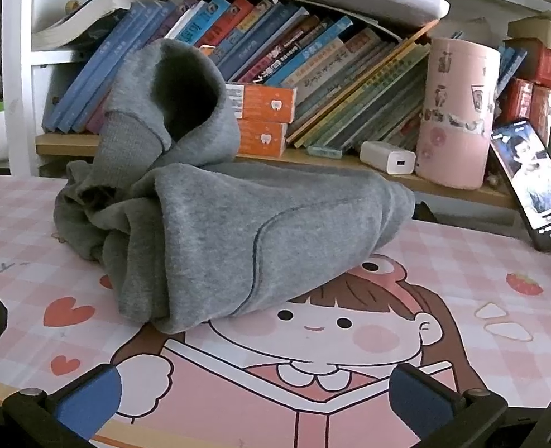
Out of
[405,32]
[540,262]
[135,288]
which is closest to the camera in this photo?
[135,288]

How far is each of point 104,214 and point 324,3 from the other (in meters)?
0.377

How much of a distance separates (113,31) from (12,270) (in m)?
0.385

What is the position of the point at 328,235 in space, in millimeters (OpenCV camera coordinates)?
(31, 6, 240)

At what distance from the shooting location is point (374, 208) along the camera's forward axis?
26.3 cm

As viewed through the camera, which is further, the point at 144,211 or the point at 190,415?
the point at 144,211

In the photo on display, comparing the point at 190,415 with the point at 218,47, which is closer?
the point at 190,415

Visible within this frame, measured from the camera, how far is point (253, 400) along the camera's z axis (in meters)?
0.185

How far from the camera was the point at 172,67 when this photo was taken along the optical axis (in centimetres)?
28.5

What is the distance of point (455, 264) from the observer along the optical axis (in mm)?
347

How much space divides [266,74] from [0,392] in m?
0.446

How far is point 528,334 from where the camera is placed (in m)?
0.249

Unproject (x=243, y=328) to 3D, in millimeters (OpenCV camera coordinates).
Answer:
(-18, 61, 238)

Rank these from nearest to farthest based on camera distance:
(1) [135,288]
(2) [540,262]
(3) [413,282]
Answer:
(1) [135,288]
(3) [413,282]
(2) [540,262]

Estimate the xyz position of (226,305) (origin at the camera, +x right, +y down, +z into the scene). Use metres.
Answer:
(-0.025, 0.042, 0.213)

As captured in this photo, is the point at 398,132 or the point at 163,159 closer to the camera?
the point at 163,159

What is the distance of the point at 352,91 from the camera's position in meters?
0.486

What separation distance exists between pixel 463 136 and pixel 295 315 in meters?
0.288

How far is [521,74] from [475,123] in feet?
0.630

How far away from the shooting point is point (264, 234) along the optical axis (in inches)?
8.39

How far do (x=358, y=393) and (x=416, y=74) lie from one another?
0.409 metres

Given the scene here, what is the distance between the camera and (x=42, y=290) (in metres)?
0.254

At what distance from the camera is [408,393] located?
10.9 cm
